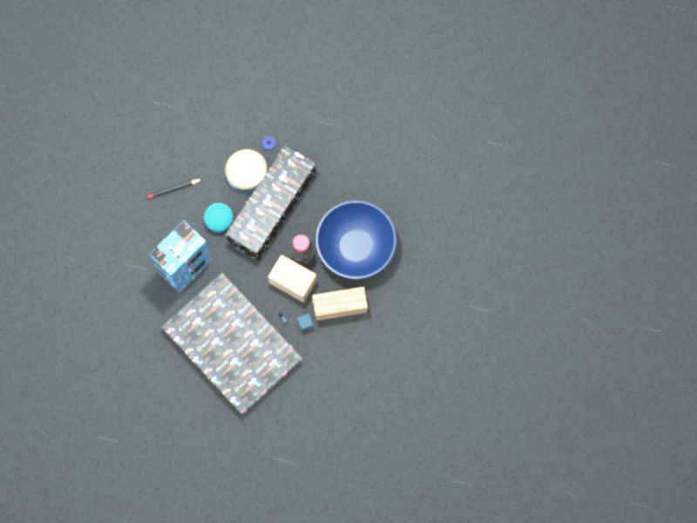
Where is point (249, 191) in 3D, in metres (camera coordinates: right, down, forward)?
(-0.200, -0.142, 2.852)

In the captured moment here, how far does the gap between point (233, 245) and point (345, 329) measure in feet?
0.92

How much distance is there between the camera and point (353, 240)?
2.84 meters

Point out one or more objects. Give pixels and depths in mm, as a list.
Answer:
- pencil (172, 188): 2859 mm
- cube (305, 322): 2782 mm

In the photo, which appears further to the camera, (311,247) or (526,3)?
(526,3)

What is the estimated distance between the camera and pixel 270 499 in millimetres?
2727

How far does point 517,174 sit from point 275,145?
1.637ft

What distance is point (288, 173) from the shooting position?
280.5 centimetres

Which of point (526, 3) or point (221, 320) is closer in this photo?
point (221, 320)

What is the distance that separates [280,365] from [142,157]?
0.52m

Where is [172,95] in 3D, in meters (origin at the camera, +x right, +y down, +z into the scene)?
(-0.362, -0.343, 2.914)

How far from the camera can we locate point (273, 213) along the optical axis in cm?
278.6

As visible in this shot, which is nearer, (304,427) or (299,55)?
(304,427)

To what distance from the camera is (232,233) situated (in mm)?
2776

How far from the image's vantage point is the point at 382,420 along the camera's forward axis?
2.77 m

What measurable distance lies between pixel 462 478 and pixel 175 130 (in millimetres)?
913

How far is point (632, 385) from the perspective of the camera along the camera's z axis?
278.6 centimetres

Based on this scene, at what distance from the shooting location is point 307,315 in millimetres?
2784
